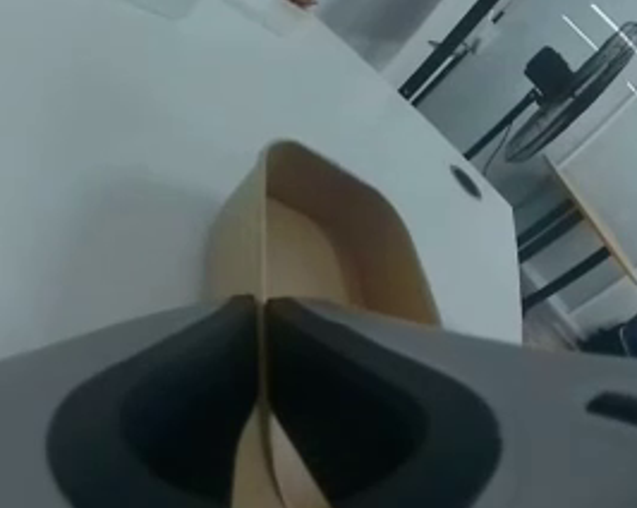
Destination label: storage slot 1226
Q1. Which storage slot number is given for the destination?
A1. The destination is storage slot 1226.

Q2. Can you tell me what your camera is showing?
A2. My gripper is at the wall of an open, empty tan box on a white table, with a black fan and another table in the background.

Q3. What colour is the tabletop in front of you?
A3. white

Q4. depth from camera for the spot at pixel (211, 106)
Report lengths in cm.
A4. About 25.6 cm.

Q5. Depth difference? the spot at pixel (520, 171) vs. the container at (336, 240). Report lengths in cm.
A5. About 242.0 cm.

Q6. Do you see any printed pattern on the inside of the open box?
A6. No, the inside of the box looks plain, with no visible printed pattern.

